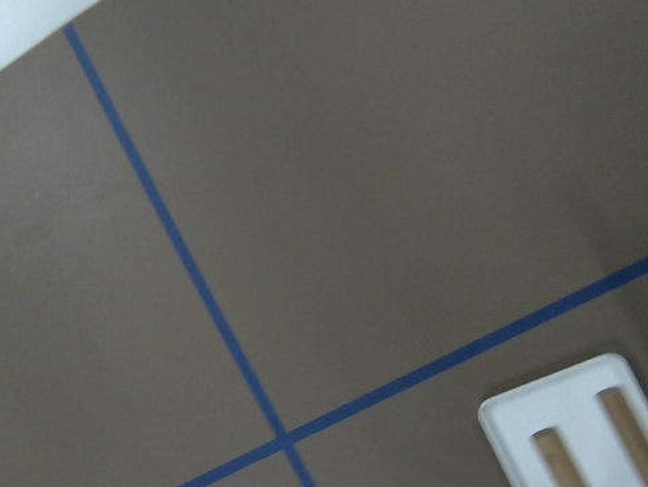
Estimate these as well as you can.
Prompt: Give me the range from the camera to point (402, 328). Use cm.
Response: Roughly 45.1 cm from the viewpoint.

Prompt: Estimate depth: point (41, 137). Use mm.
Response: About 495 mm.

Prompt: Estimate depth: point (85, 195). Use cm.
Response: That's 49.1 cm.

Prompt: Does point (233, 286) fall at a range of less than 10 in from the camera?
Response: No.

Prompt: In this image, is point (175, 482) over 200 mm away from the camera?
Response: Yes.

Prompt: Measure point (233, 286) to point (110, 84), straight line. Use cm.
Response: About 18.0 cm.

